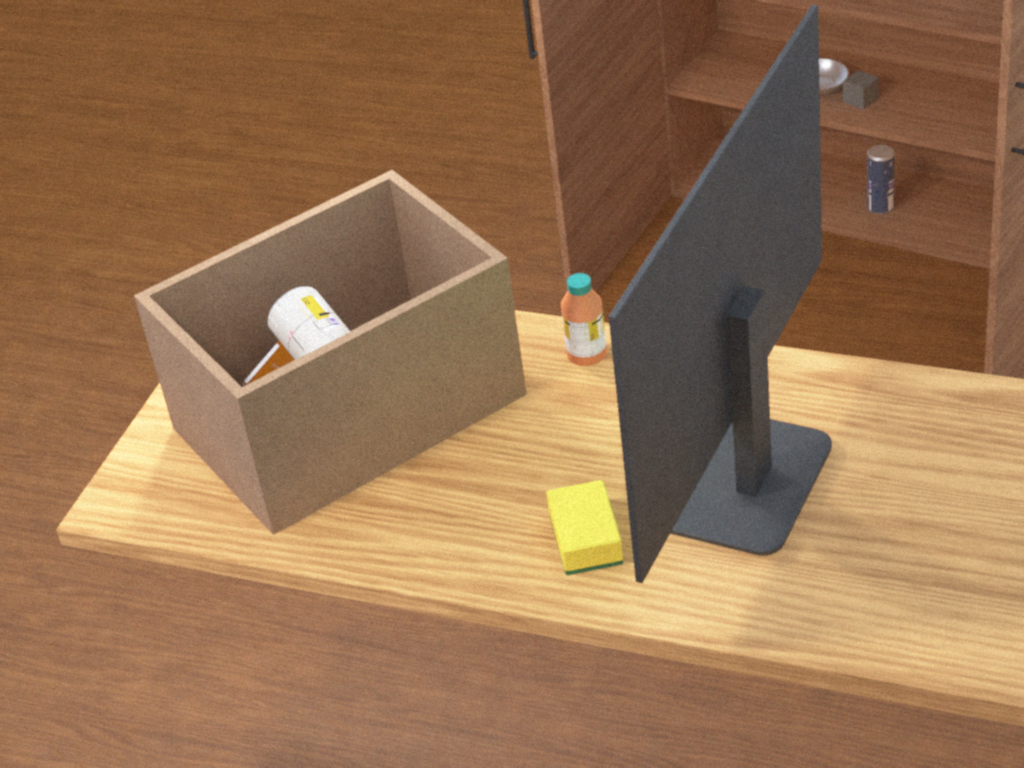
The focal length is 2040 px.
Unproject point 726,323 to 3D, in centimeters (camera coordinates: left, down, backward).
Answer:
(-23.7, -6.7, -225.1)

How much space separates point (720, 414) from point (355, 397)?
44.2cm

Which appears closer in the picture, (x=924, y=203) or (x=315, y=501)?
(x=315, y=501)

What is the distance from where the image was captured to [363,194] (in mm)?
2611

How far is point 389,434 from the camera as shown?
8.186 feet

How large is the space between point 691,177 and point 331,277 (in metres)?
1.674

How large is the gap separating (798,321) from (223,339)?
5.003ft

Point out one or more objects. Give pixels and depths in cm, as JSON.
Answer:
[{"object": "sponge", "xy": [584, 527], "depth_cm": 235.5}, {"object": "bottle", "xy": [583, 322], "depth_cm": 259.0}]

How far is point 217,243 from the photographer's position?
4217 mm

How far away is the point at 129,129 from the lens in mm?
4591

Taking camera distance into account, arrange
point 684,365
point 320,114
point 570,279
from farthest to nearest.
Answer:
1. point 320,114
2. point 570,279
3. point 684,365

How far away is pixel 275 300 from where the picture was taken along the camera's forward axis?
2611 mm

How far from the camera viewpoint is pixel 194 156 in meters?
4.477

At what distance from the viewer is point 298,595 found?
341.8cm

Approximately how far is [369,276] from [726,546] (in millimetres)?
638

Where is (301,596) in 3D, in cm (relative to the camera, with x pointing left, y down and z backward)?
(35.3, 35.7, -341.6)

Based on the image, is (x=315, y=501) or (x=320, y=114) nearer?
(x=315, y=501)

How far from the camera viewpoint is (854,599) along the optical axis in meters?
2.279
